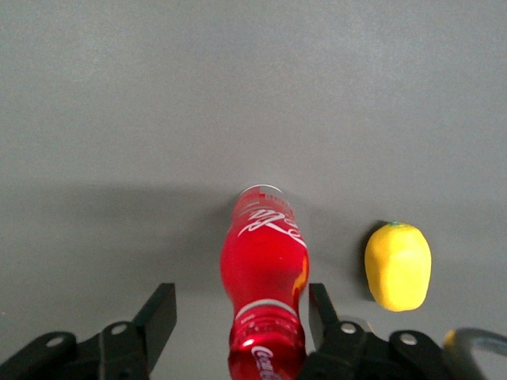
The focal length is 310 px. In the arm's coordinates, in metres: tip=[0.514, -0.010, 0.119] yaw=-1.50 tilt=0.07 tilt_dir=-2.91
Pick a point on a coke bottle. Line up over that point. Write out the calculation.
Coke bottle: at (264, 270)
Spot straight below the gripper: (238, 295)
Error right in the picture ~ 0.013 m
Error up in the picture ~ 0.017 m
Picture right, in the arm's axes = (cos(yaw), sin(yaw)) = (cos(-1.50), sin(-1.50)) = (0.071, -0.997)
Picture up, in the arm's axes = (-sin(yaw), cos(yaw)) = (0.997, 0.071)
Move = error right * picture right + error up * picture up = 0.013 * (0.071, -0.997) + 0.017 * (0.997, 0.071) = (0.018, -0.012) m
Goal = tip + move = (0.514, -0.010) + (0.018, -0.012) = (0.532, -0.022) m
Distance to move = sqrt(0.018**2 + (-0.012)**2) = 0.022 m
Lined up before the move (within 0.02 m)? 0.022 >= 0.02, so no
